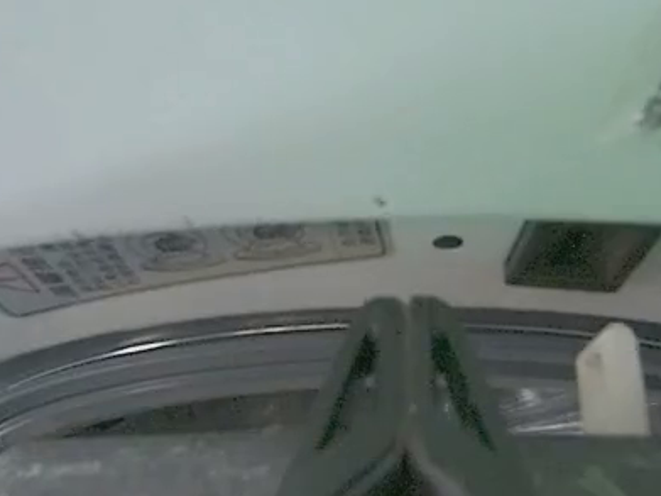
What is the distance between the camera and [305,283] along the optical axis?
0.506 feet

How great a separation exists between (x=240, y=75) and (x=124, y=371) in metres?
0.116

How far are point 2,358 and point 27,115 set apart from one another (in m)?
0.114

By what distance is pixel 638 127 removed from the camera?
80 mm

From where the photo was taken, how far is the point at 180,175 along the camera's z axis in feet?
0.295

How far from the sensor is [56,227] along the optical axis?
101 mm

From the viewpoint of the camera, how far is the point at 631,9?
0.068 meters

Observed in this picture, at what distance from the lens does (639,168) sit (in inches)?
3.37

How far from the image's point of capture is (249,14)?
70 mm

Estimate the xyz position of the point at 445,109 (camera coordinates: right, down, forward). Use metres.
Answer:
(0.011, -0.013, 0.079)

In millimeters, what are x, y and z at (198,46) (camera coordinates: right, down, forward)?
(-11, -17, 74)

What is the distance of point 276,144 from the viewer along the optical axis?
0.085 m

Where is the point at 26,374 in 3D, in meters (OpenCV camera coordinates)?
(-0.066, 0.028, 0.185)

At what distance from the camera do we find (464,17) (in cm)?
6.9
